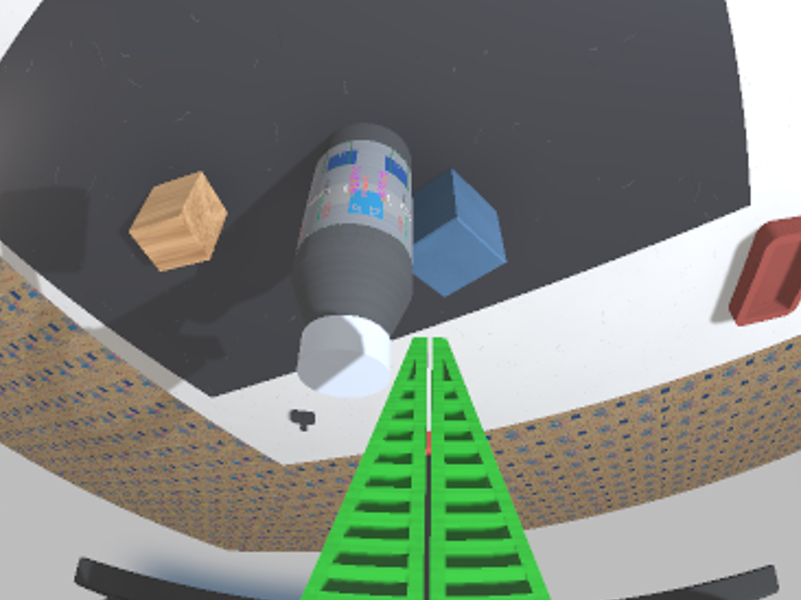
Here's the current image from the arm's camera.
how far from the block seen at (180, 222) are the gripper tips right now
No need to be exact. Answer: 154mm
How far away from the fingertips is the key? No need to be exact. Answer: 350mm
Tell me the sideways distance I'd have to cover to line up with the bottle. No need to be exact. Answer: Left 25mm
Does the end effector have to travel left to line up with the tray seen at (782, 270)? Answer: No
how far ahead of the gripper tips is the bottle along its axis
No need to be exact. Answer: 46mm
